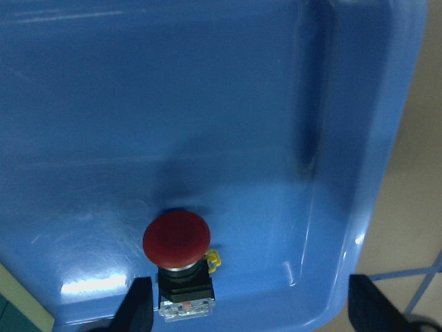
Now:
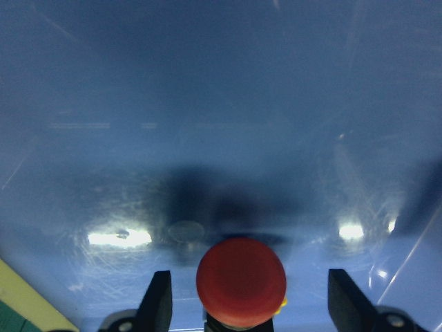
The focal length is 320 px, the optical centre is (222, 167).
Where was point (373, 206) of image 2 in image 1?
[270, 175]
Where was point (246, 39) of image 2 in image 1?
[151, 62]
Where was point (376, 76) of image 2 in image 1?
[240, 80]
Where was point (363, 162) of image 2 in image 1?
[251, 140]
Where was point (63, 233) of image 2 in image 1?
[37, 219]
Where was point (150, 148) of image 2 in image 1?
[97, 142]
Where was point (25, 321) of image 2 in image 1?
[8, 302]
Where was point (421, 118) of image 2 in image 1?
[280, 106]
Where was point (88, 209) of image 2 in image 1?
[56, 196]
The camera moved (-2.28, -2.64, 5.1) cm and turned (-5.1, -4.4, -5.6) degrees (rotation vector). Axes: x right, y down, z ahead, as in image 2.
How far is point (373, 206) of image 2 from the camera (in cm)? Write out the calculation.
Same point in image 1: (270, 175)
Lens distortion: small
Corrected for the turn = (270, 175) rotated by (5.1, 4.4, 5.6) degrees = (296, 152)
Parallax in x = 296 - 373 = -77 px
Pixels from centre = 296 - 222 = 74 px
Depth = (focal length * move right - pixels from centre * move ahead) / parallax = (320 * (-2.28) - 74 * 5.1) / (-77) = (-729.6 - 377.4) / (-77) = -1107 / (-77) = 14.4 cm
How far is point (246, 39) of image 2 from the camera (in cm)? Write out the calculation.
Same point in image 1: (151, 62)
Lens distortion: small
Corrected for the turn = (151, 62) rotated by (5.1, 4.4, 5.6) degrees = (187, 26)
Parallax in x = 187 - 246 = -59 px
Pixels from centre = 187 - 222 = -35 px
Depth = (focal length * move right - pixels from centre * move ahead) / parallax = (320 * (-2.28) - (-35) * 5.1) / (-59) = (-729.6 - (-178.5)) / (-59) = -551.1 / (-59) = 9.3 cm
